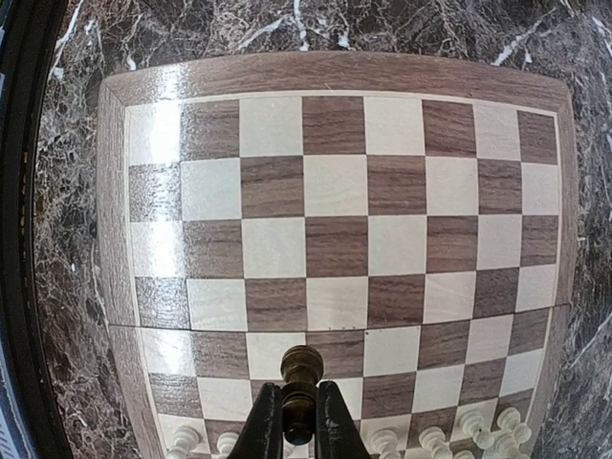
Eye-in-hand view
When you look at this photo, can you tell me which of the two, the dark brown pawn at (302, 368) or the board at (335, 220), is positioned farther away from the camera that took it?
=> board
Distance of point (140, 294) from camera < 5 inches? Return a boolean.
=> False
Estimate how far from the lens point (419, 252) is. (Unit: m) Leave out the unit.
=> 0.157
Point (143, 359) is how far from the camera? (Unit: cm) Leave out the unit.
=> 16.4
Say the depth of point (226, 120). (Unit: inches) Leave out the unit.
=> 6.0
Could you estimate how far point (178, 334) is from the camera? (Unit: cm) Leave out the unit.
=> 16.3
